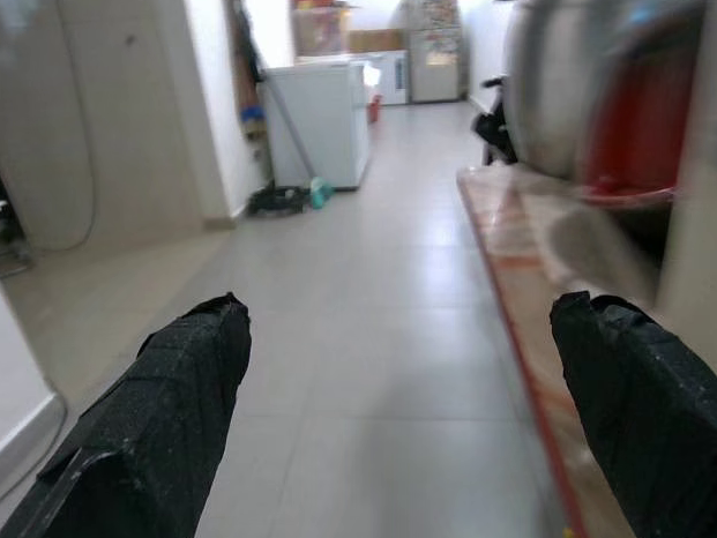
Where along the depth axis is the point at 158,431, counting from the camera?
I'd estimate 7 cm.
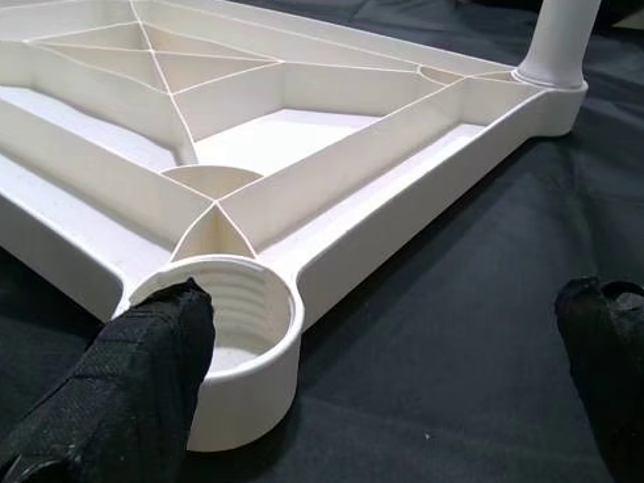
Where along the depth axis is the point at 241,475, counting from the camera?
I'd estimate 15 cm.
